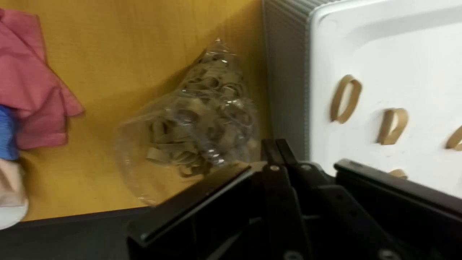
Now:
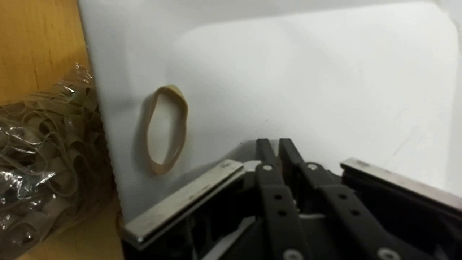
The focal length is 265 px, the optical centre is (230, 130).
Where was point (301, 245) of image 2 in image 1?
on the gripper
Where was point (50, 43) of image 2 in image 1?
[198, 22]
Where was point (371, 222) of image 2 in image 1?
on the gripper
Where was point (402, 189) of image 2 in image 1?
on the gripper
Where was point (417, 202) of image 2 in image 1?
on the gripper
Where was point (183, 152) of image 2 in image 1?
[350, 107]
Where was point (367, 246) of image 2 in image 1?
on the gripper
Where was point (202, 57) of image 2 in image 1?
[373, 55]
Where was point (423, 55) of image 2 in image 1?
out of view
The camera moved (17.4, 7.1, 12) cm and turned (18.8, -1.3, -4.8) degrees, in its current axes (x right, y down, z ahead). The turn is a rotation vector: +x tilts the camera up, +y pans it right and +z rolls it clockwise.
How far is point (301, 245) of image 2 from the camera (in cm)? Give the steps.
Match in image 1: it moves with the camera, so can't triangulate
Depth by eye ≈ 7.1 cm
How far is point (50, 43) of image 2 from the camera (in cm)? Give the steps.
Match in image 1: (198, 22)
Lens distortion: small
Corrected for the turn = (198, 22) rotated by (-18.8, 1.3, 4.8) degrees = (211, 113)
Parallax in x = 211 − 50 = 161 px
Pixels from centre = 211 − 230 = -19 px
Depth = (focal length × move right − pixels from centre × move ahead) ÷ parallax = (265 × 17.4 − (-19) × 12) ÷ 161 = (4611 − (-228)) ÷ 161 = 4839 ÷ 161 = 30.1 cm
